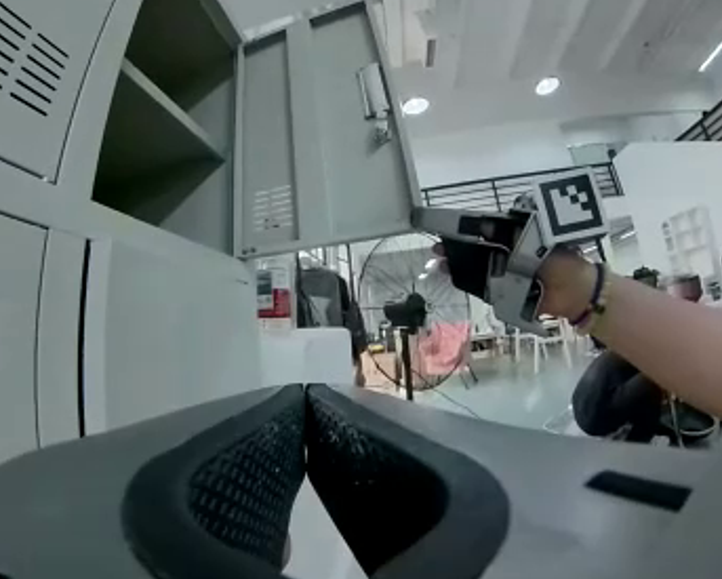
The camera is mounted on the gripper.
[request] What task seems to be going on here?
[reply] Someone seems to be opening or closing a locker door with a hand-held gripper.
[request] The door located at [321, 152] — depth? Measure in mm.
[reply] 412mm
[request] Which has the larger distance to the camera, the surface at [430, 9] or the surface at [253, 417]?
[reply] the surface at [430, 9]
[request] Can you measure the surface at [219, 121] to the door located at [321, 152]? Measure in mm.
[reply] 226mm
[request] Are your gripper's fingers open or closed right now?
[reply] Their tips are touching, so the gripper is closed.
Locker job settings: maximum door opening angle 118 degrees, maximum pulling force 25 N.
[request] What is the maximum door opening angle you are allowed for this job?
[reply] The maximum door opening angle is 118 degrees.
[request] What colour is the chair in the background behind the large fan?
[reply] Pink
